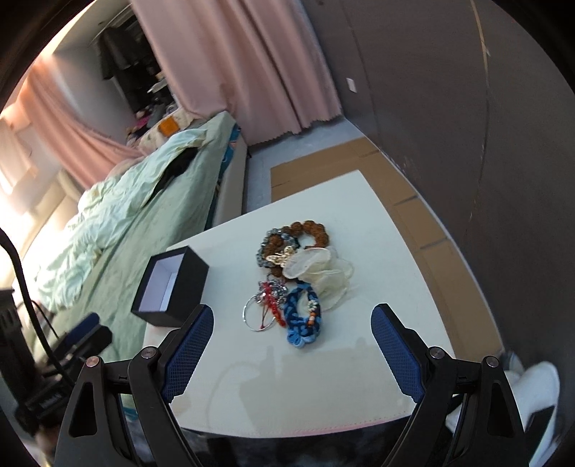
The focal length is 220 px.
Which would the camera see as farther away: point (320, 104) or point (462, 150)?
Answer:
point (320, 104)
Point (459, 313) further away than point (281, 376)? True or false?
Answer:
True.
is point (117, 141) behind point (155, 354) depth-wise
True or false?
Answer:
True.
